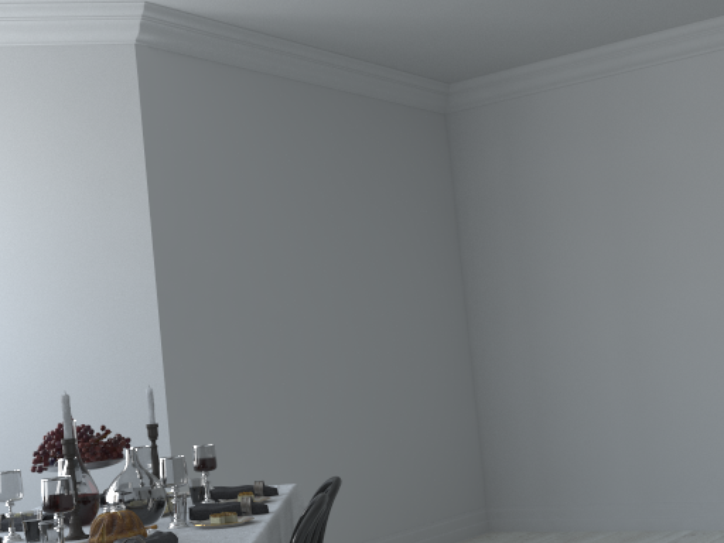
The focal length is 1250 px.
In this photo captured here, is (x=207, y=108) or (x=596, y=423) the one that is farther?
(x=596, y=423)

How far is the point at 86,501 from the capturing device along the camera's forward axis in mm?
4037

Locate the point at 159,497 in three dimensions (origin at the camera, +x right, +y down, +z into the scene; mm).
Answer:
(-629, 699, 3846)

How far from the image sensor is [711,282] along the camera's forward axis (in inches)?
334

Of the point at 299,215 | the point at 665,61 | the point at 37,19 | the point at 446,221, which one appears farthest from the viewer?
the point at 446,221

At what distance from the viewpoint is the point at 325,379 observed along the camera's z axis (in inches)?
310

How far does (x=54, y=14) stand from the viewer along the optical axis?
657cm

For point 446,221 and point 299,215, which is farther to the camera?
point 446,221

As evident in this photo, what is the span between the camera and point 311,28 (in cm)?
758

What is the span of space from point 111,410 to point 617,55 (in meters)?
4.41

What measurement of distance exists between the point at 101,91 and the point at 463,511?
419 centimetres

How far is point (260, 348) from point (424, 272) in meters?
2.05

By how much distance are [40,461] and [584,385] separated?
529 centimetres

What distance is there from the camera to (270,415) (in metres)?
7.37

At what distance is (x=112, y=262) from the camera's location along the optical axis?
6.63 metres

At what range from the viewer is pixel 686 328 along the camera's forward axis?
8.59 m

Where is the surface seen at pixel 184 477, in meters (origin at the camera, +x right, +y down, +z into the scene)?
(-0.53, 0.62, 3.75)

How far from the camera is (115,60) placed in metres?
6.76

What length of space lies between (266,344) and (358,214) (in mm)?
1413

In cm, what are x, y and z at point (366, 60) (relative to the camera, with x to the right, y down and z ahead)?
(3, -142, 848)

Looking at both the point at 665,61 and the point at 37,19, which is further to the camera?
the point at 665,61

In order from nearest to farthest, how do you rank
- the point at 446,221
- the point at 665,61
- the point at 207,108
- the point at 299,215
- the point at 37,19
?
the point at 37,19 < the point at 207,108 < the point at 299,215 < the point at 665,61 < the point at 446,221

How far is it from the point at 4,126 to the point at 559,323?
433 centimetres
